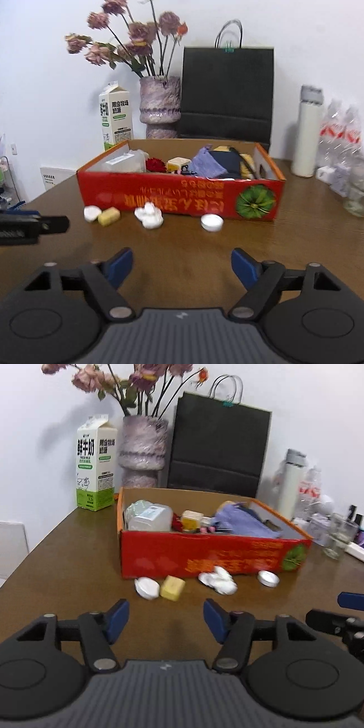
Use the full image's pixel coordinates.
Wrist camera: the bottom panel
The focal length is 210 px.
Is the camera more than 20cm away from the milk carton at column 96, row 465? yes
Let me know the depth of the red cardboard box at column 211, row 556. Around 0.277m.
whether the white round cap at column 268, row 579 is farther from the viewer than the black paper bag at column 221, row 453 no
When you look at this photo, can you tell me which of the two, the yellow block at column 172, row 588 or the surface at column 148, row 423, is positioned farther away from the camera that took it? The farther one is the surface at column 148, row 423.
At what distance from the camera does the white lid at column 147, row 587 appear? About 0.242m from the camera.
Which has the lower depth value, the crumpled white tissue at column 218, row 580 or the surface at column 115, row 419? The crumpled white tissue at column 218, row 580 is closer to the camera.
